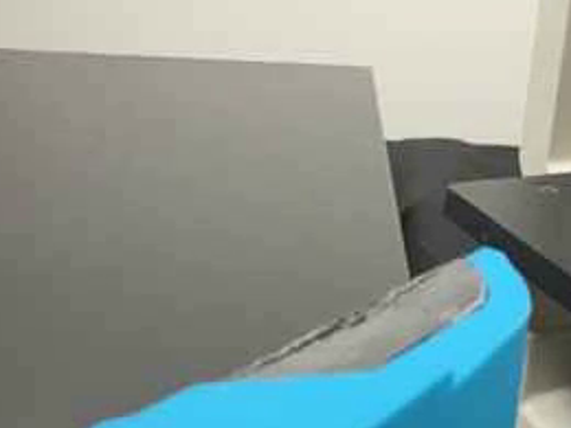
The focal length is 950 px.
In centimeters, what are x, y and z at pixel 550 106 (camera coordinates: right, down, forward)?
(12.0, -4.9, 42.1)

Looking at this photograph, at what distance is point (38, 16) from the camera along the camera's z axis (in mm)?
1142

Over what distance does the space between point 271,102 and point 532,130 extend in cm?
18.7

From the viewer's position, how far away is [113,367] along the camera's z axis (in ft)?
0.965

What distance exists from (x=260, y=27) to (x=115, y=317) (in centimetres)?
83.4

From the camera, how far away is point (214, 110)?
1.800 feet

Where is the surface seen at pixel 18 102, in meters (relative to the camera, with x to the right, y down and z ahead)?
(-0.147, -0.063, 0.552)

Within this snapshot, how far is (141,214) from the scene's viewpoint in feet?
1.323

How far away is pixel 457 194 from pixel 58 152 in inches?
8.17

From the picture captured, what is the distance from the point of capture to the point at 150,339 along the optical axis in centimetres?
30.9

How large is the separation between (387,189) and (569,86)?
9.5 cm

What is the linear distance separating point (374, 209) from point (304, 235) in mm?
43

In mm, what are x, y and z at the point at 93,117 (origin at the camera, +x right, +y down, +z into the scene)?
(-103, -53, 529)

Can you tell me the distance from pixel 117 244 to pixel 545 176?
17.2 centimetres

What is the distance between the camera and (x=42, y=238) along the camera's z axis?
0.381m

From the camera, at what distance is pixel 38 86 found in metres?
0.588

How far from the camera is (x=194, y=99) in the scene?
567 millimetres

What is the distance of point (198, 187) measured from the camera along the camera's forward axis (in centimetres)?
43.4
